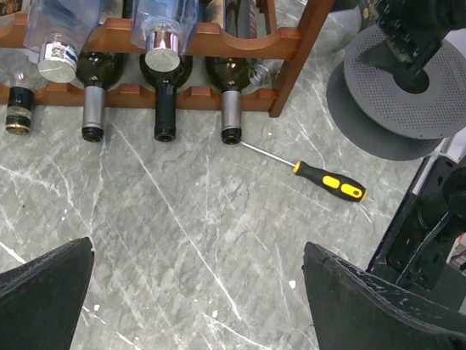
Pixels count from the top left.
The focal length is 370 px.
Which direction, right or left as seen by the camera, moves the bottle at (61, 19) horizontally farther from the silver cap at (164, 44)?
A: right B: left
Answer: B
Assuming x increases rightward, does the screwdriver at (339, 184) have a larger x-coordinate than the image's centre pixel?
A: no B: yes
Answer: B
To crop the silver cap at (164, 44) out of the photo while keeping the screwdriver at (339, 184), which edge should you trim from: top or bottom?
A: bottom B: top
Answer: B
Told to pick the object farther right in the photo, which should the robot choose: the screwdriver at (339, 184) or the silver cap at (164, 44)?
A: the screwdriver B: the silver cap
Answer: A
